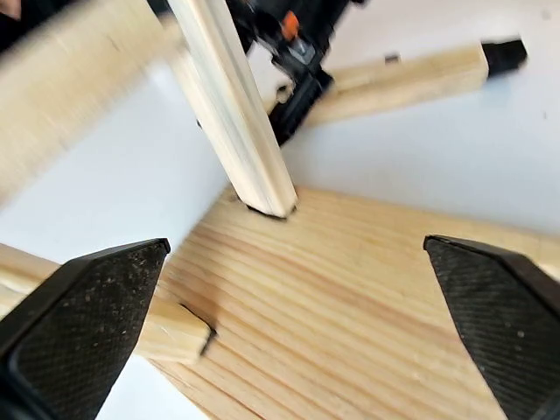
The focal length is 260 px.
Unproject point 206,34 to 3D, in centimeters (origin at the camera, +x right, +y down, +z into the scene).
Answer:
(-3.5, -8.4, 11.6)

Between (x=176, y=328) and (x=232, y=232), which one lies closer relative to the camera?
(x=176, y=328)

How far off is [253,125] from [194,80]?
0.118 feet

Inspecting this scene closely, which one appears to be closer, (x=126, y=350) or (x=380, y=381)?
(x=126, y=350)

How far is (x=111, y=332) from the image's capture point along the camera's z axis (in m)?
0.07

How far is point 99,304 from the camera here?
0.06 m

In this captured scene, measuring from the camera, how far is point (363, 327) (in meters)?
0.13

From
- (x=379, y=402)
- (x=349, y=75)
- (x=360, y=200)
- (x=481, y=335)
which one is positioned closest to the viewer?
(x=481, y=335)

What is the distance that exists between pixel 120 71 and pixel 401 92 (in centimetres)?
20.5

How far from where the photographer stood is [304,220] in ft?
0.59

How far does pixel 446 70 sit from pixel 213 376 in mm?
273

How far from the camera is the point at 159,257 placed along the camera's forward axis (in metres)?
0.09

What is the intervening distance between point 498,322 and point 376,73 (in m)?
0.23

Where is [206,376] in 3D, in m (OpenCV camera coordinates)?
(-0.043, 0.081, 0.142)

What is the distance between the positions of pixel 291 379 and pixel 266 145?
12.9 cm

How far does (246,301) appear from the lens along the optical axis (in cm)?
16.0

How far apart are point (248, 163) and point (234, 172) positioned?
0.02 m

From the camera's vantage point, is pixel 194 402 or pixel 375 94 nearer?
pixel 194 402

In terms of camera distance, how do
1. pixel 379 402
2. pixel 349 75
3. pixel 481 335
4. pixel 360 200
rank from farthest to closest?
pixel 349 75 > pixel 360 200 > pixel 379 402 > pixel 481 335

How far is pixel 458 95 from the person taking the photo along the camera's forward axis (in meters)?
0.22

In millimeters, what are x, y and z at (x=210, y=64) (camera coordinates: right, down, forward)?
(-36, -77, 125)

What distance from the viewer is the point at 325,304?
0.14 meters

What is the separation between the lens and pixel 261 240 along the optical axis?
181mm
